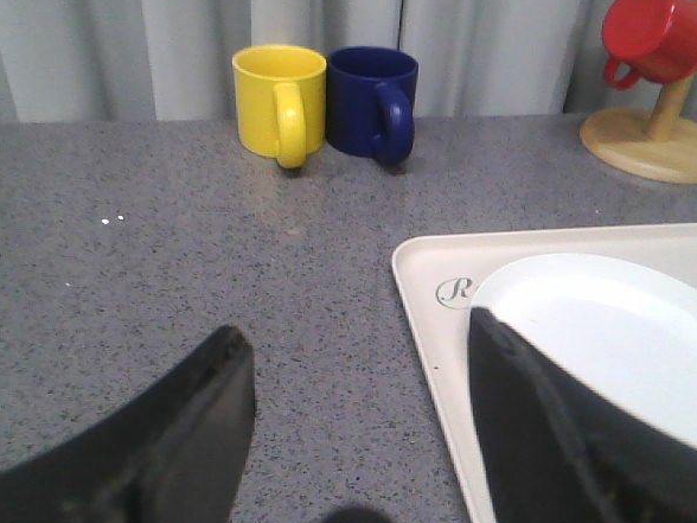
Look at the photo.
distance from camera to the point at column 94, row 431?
3.1 in
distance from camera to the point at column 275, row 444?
12.6 in
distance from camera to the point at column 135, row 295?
16.0 in
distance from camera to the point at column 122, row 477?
2.7 in
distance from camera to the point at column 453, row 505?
11.7 in
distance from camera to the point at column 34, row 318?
15.2 in
